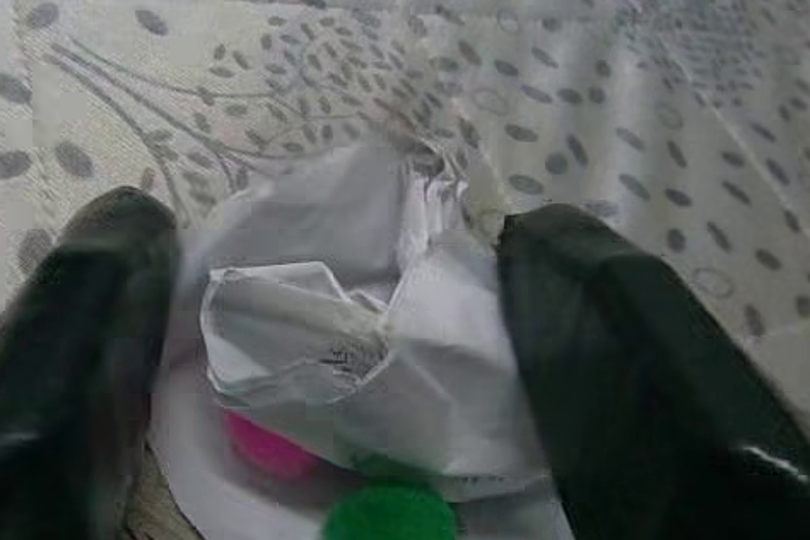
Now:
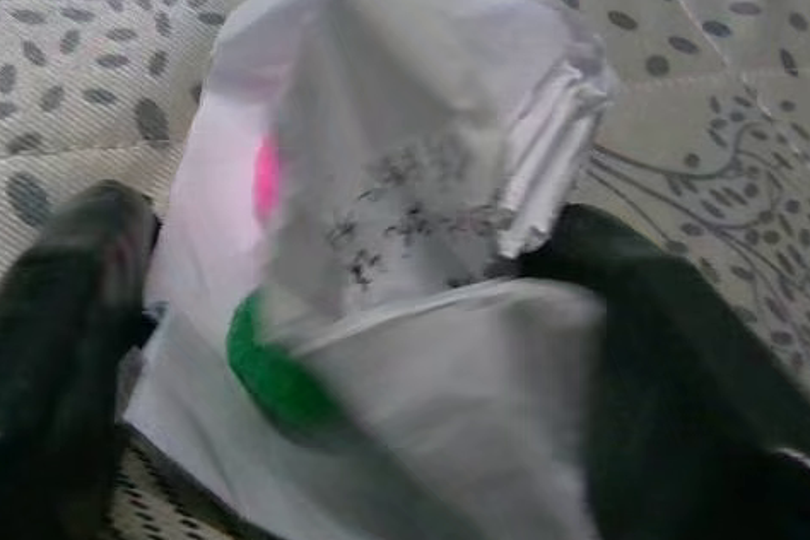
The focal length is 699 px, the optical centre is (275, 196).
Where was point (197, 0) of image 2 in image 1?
hidden
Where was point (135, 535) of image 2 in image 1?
out of view
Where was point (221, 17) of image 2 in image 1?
hidden
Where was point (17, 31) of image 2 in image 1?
hidden
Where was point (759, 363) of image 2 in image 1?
on the gripper
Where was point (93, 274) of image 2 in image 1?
on the gripper
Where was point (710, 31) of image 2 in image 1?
out of view
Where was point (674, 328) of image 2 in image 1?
on the gripper
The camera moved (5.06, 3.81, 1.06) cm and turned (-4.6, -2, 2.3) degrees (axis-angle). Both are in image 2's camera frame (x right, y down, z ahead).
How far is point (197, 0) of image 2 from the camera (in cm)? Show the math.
Match in image 1: hidden, so can't triangulate
Estimated depth ≈ 12.5 cm
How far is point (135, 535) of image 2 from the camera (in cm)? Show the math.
Match in image 1: out of view, so can't triangulate
Estimated depth ≈ 7.9 cm
